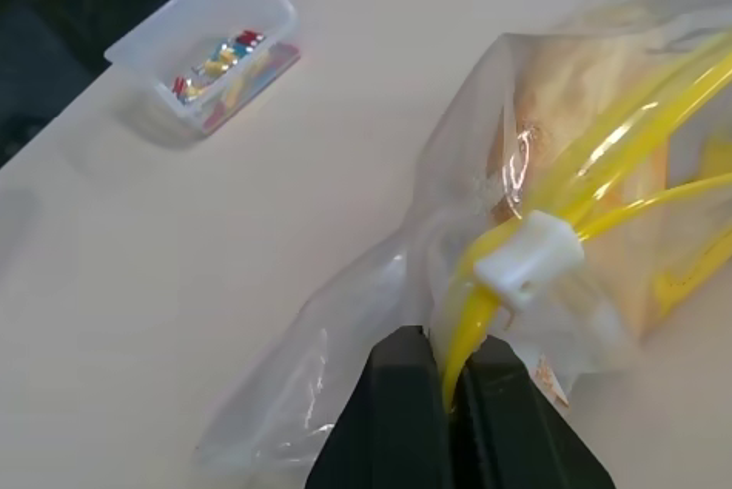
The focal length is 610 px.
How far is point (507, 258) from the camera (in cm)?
7.5
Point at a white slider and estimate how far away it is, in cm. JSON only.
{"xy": [544, 250], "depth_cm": 7.5}
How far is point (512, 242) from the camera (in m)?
0.076
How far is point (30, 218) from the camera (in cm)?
40.3
